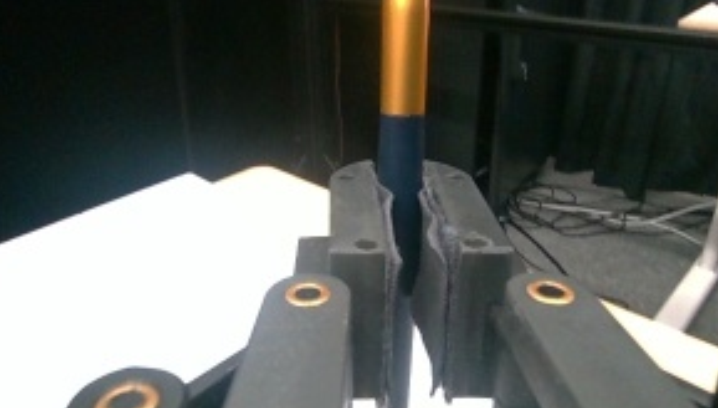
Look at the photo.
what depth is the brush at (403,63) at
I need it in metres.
0.094 metres.
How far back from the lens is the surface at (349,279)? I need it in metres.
The surface at (349,279) sits about 0.079 metres away.
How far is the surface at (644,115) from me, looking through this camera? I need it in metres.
That's 1.829 metres.
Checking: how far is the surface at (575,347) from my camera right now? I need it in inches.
2.5 inches, roughly.
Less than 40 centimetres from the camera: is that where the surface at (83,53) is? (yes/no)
no
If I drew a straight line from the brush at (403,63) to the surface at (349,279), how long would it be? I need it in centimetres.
They're about 4.0 centimetres apart.
